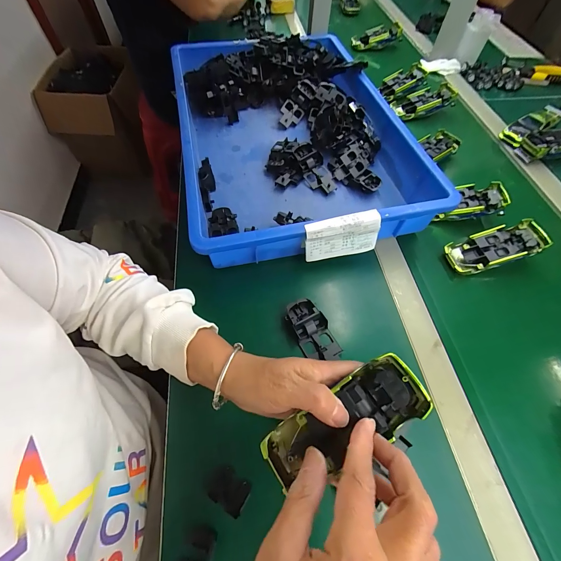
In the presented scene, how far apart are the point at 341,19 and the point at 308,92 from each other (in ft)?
2.217

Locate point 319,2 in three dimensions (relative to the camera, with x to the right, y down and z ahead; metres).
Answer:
(0.084, -0.607, 0.612)

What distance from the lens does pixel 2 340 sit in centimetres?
17.4

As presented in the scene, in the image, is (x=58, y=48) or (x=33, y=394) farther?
(x=58, y=48)

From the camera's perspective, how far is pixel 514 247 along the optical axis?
16.24 inches

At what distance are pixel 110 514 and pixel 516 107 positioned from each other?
3.539 feet

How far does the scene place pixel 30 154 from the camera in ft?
4.440

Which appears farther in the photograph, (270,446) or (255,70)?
(255,70)

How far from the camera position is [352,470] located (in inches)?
6.83

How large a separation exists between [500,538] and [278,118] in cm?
69.1

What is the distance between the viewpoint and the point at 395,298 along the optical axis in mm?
391

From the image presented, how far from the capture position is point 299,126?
577mm

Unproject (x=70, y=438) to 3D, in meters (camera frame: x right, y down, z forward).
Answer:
(-0.154, 0.116, 0.206)

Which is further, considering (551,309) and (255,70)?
(255,70)

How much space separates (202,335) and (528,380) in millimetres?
420

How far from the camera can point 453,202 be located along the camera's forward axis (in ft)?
1.258

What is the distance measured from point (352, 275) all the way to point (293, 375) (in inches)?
8.51

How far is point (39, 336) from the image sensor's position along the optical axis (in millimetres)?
196

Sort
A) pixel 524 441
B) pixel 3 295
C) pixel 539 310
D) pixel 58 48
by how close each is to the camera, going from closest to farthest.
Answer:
1. pixel 3 295
2. pixel 524 441
3. pixel 539 310
4. pixel 58 48

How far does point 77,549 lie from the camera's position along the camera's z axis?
0.643ft

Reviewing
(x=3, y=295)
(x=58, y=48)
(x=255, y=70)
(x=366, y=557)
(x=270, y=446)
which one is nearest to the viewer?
(x=366, y=557)

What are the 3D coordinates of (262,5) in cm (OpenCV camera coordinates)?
(-5.9, -88.6, 90.3)

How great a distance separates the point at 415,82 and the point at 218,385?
0.783m
